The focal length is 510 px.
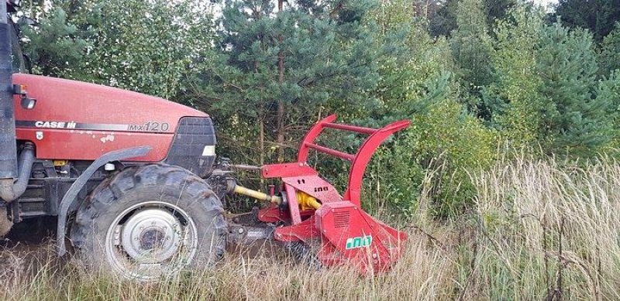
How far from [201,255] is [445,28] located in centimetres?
2087

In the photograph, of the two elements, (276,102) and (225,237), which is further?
(276,102)

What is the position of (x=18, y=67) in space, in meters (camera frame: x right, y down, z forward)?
(-2.45, -0.70, 4.30)

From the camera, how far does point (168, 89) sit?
599 cm

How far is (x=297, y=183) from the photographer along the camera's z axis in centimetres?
455

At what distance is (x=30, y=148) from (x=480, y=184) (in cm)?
411

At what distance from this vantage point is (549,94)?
10.1 m

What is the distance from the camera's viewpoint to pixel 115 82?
19.3ft

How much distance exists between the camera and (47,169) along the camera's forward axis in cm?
380

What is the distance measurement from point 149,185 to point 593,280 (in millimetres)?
3153

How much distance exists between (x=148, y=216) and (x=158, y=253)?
0.91 feet

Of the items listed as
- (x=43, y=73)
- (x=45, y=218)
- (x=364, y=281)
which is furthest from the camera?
(x=43, y=73)

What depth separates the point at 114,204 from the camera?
11.7 ft

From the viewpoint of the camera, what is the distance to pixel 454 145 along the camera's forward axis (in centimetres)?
708

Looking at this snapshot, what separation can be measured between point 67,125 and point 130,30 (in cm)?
246

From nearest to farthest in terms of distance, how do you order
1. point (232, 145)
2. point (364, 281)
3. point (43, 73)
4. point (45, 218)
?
point (364, 281) < point (45, 218) < point (43, 73) < point (232, 145)

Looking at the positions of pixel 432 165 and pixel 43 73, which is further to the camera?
pixel 432 165

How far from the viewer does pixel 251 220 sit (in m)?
5.06

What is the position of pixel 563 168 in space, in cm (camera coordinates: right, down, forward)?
(302, 21, 611)

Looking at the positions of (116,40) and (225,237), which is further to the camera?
(116,40)

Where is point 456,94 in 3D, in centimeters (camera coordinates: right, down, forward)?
(267, -103, 931)

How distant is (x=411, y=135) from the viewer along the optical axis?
22.4 feet

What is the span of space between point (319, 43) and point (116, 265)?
3.23m
